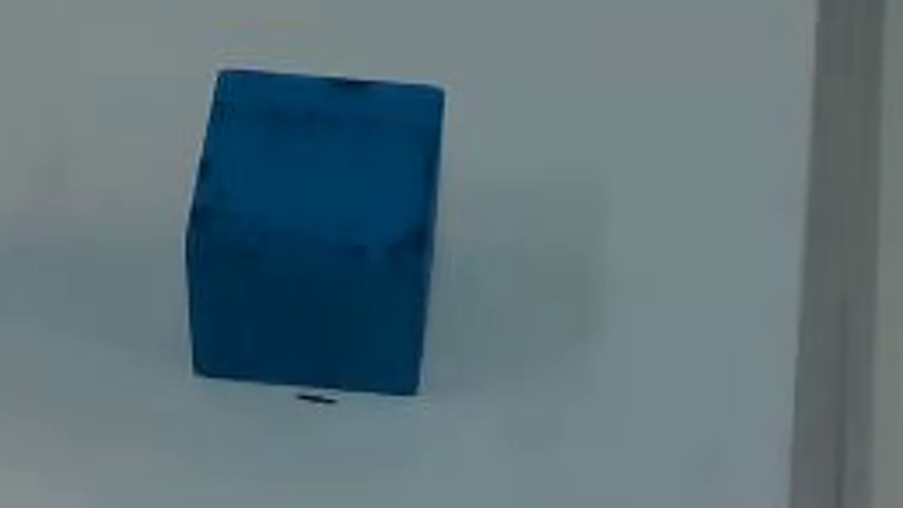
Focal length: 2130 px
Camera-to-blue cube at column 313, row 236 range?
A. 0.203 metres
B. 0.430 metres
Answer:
B.
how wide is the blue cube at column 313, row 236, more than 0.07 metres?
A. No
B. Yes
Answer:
A.
